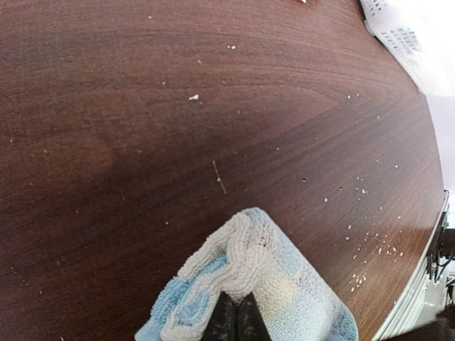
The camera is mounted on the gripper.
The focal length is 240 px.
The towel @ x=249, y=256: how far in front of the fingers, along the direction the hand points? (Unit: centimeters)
0.7 centimeters
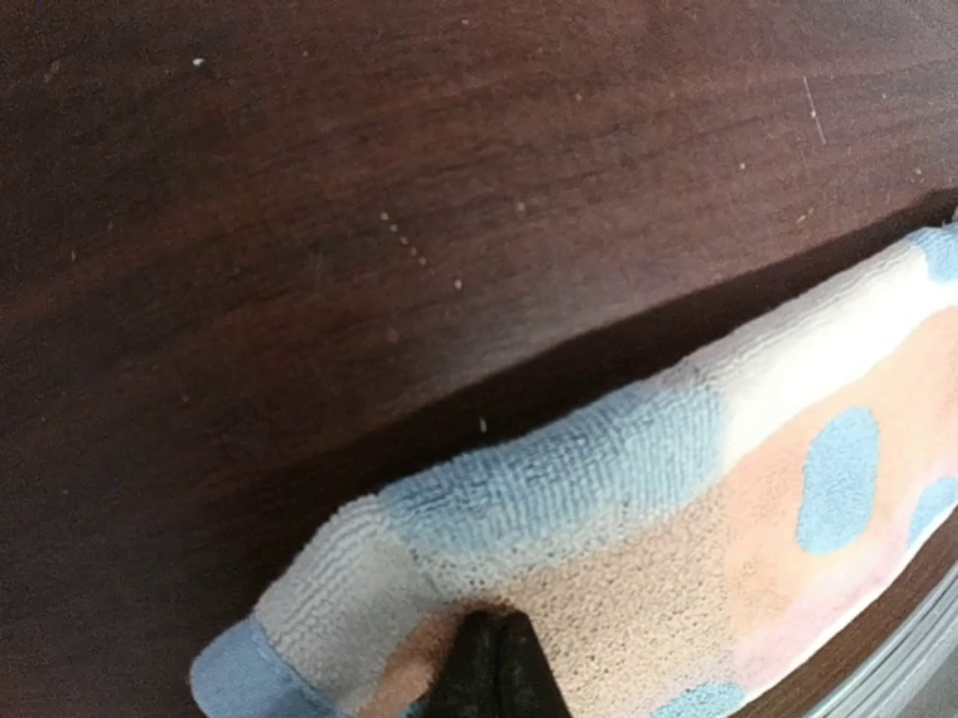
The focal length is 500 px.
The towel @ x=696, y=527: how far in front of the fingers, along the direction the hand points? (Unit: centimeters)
1.4 centimeters
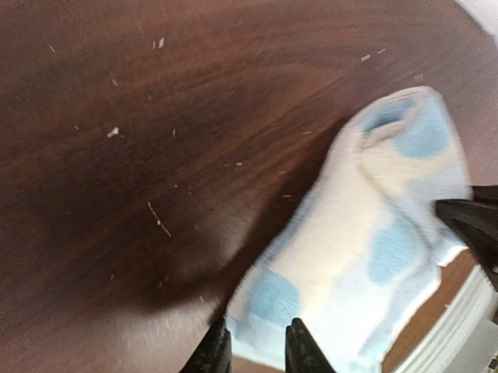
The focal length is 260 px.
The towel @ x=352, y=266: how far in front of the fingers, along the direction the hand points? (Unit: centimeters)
4.3 centimeters
